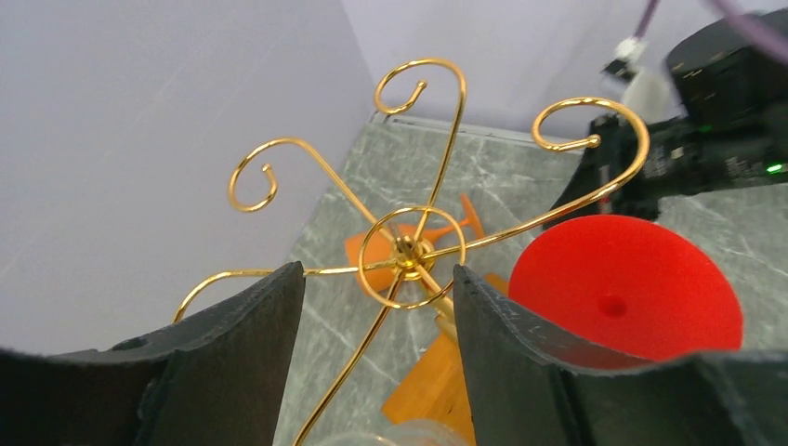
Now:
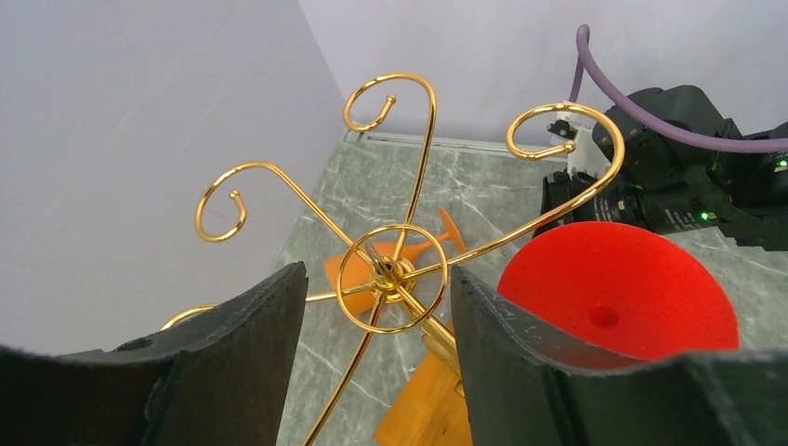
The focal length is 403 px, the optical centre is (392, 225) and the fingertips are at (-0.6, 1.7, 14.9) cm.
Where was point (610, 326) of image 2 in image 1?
[618, 315]
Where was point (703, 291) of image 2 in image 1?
[713, 288]
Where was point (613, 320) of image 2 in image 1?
[622, 309]
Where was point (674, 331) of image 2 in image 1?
[681, 324]
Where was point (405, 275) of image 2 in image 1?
[425, 255]
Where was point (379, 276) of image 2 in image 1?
[400, 254]
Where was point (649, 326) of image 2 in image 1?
[656, 318]
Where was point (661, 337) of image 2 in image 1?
[667, 329]
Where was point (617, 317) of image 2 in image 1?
[626, 307]
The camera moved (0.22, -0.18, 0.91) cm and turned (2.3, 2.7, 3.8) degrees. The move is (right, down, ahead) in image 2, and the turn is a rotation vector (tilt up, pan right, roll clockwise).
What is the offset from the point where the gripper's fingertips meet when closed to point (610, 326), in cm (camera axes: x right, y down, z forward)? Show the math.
In image 1: (618, 315)
Lens distortion: small
With the camera's turn undone = (618, 315) rotated by (-2.3, -2.7, -3.8) degrees = (601, 315)
Parallax in y = 315 − 326 = -11 px
Pixels from centre = 315 − 225 = 90 px
Depth = (focal length × move down − pixels from centre × move ahead) ÷ parallax = (403 × (-0.18) − 90 × 0.91) ÷ (-11) = (-72.54 − 81.9) ÷ (-11) = -154.44 ÷ (-11) = 14.0 cm
Right of the camera = (x − centre x) × depth ÷ focal length = (610 − 392) × 14.0 ÷ 403 = 7.6 cm
Down from the camera = (y − centre y) × depth ÷ focal length = (326 − 225) × 14.0 ÷ 403 = 3.5 cm
Offset = (right, down, depth) − fingertips = (7.6, 3.5, 14.0) − (-0.6, 1.7, 14.9) = (8.2, 1.8, -0.9) cm
Would closing now pinch that exact spot? no
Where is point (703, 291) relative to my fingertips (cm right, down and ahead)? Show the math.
In image 1: (713, 288)
Lens distortion: small
With the camera's turn undone = (713, 288) rotated by (-2.3, -2.7, -3.8) degrees = (689, 282)
Parallax in x = 689 − 703 = -14 px
Pixels from centre = 689 − 392 = 297 px
Depth = (focal length × move right − pixels from centre × move ahead) ÷ parallax = (403 × 0.22 − 297 × 0.91) ÷ (-14) = (88.66 − 270.27) ÷ (-14) = -181.61 ÷ (-14) = 13.0 cm
Right of the camera = (x − centre x) × depth ÷ focal length = (703 − 392) × 13.0 ÷ 403 = 10.0 cm
Down from the camera = (y − centre y) × depth ÷ focal length = (291 − 225) × 13.0 ÷ 403 = 2.1 cm
Offset = (right, down, depth) − fingertips = (10.0, 2.1, 13.0) − (-0.6, 1.7, 14.9) = (10.6, 0.4, -1.9) cm
Would closing now pinch that exact spot? no
